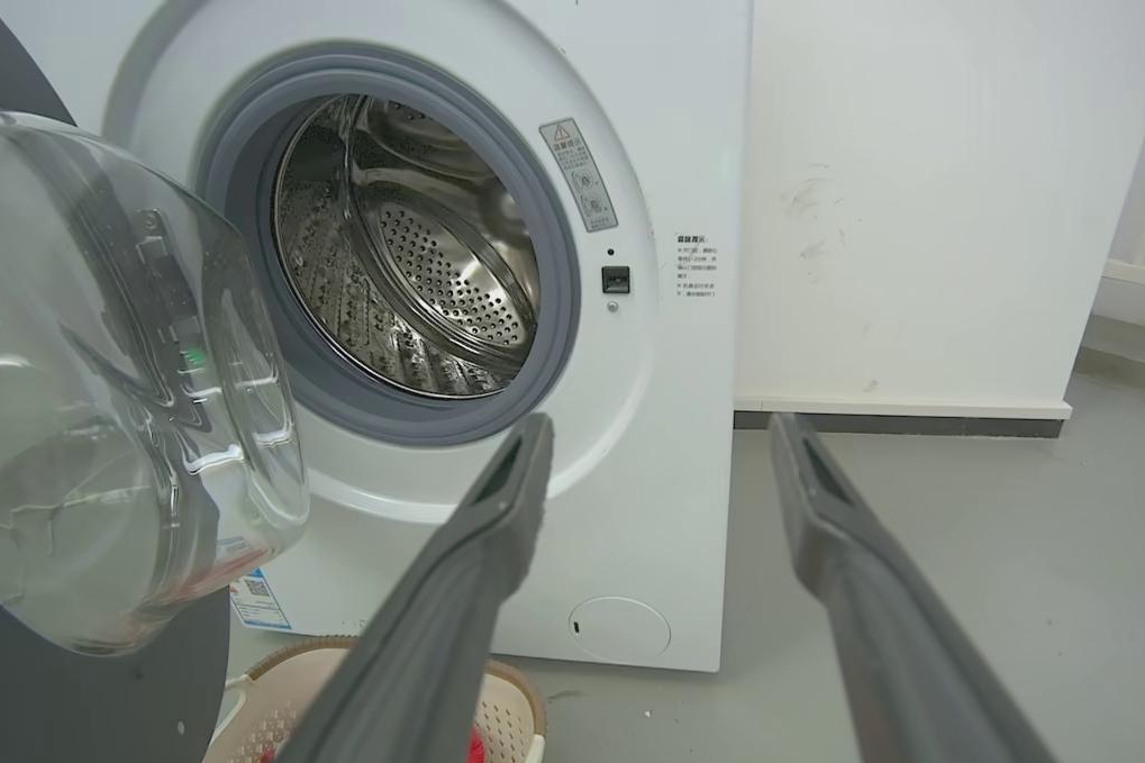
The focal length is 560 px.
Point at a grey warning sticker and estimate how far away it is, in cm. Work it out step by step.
Pixel: (580, 174)
Opposite edges: (556, 122), (606, 228)
Size in pixels = sqrt((606 - 556)^2 + (228 - 122)^2) = 117 px
Actual size ≈ 8.2 cm
Depth = focal length * actual size / size in pixels = 560 * 8.2 / 117 = 39.2 cm
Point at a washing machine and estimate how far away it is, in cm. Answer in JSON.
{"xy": [668, 473], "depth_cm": 50.9}
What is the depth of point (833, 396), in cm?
110.1
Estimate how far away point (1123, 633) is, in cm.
68.8
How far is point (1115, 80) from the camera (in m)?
0.813
